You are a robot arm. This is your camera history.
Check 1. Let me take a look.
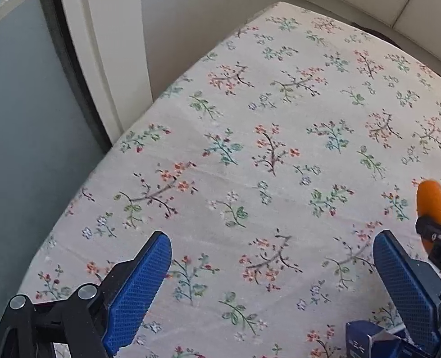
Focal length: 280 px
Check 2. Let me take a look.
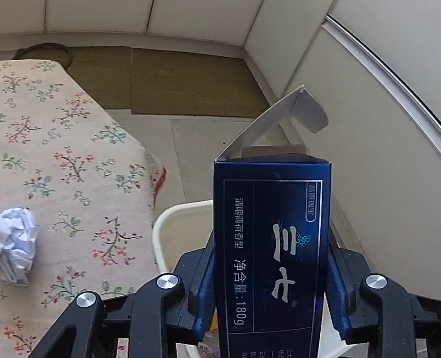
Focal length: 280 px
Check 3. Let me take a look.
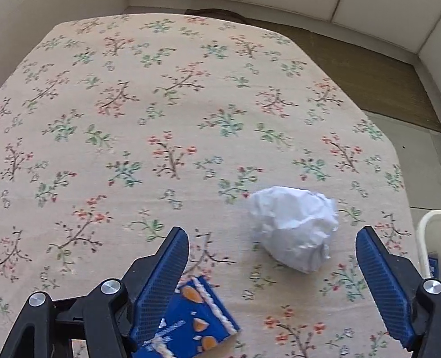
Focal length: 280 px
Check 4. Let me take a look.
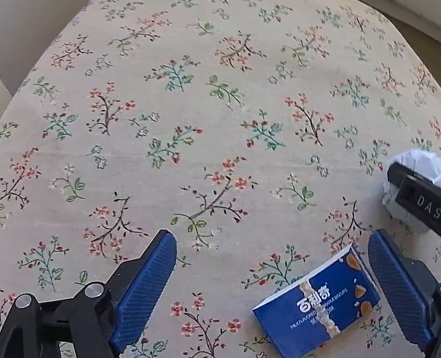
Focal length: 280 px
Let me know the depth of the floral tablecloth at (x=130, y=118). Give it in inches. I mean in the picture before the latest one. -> About 12.2 inches
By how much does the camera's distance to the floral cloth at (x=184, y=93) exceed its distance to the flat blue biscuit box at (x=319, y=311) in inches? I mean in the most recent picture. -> About 3.1 inches
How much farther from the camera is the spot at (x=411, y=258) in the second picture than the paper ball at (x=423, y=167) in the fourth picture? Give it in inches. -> 9.8 inches
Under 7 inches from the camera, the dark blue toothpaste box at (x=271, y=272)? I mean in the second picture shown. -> Yes
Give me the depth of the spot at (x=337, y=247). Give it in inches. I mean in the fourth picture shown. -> About 8.7 inches
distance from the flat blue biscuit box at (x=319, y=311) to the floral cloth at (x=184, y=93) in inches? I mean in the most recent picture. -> About 9.0 inches
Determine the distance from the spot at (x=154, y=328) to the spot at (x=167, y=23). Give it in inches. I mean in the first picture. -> About 17.9 inches
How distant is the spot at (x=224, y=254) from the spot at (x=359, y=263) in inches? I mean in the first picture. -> About 5.2 inches
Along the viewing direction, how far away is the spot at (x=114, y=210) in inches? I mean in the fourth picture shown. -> About 8.7 inches
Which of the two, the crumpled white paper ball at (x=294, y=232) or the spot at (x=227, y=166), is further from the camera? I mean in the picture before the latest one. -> The spot at (x=227, y=166)
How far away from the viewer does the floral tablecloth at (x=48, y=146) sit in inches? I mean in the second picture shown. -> About 12.4 inches
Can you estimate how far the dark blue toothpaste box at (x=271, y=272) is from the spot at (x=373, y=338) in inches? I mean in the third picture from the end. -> About 1.5 inches
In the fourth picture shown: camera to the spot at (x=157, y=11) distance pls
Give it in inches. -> About 11.9 inches
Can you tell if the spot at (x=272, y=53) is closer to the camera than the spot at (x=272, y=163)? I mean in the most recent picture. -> No
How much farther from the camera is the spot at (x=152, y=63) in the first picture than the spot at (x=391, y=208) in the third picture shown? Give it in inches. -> 7.5 inches
